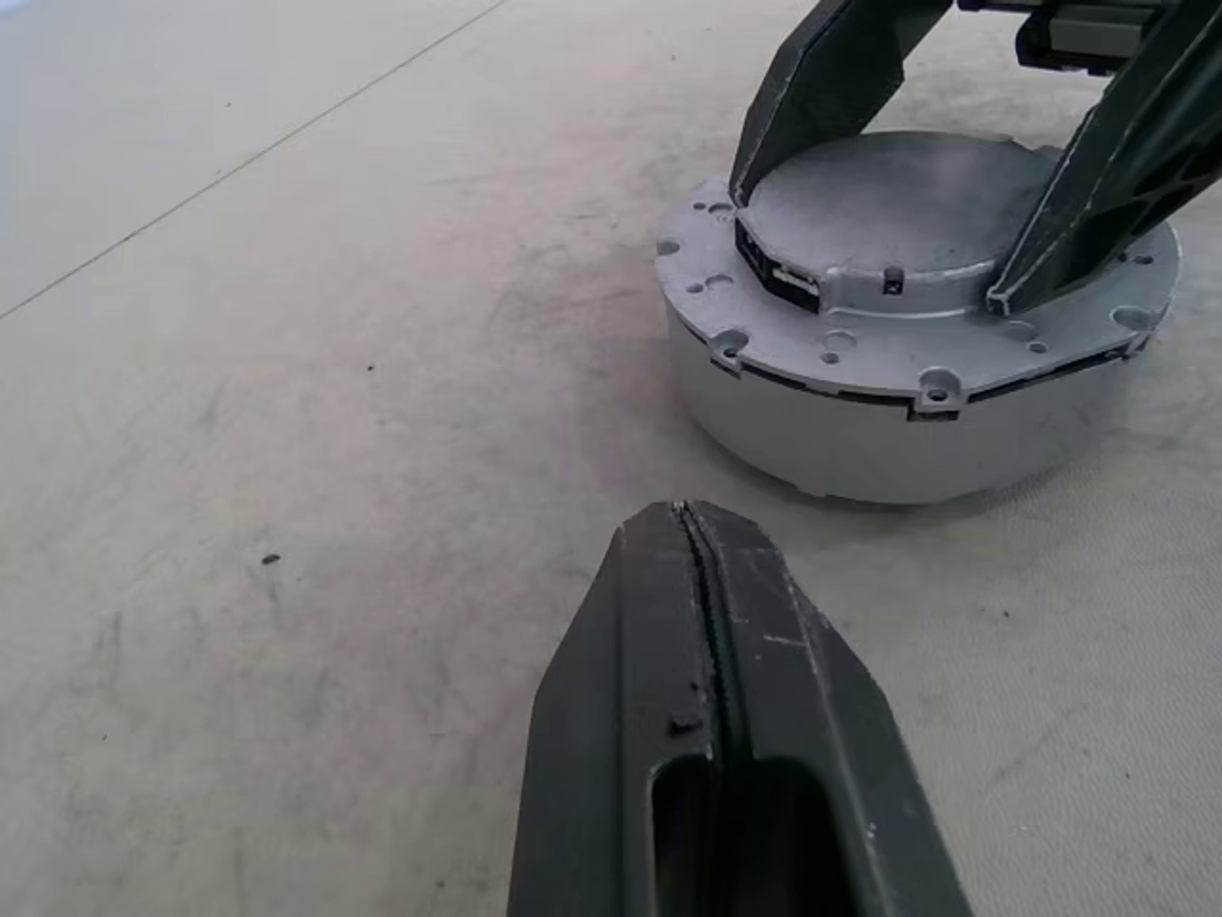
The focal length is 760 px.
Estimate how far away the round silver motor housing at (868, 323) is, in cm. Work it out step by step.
Physical size ≈ 8.5 cm
Edges: (672, 356), (1177, 272)
Size in the image = √((1177 - 672)² + (356 - 272)²) = 512 px
Depth = focal length · physical size / size in the image = 760 · 8.5 / 512 = 12.6 cm
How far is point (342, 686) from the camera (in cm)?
12.3
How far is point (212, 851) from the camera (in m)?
0.108
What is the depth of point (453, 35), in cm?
34.5
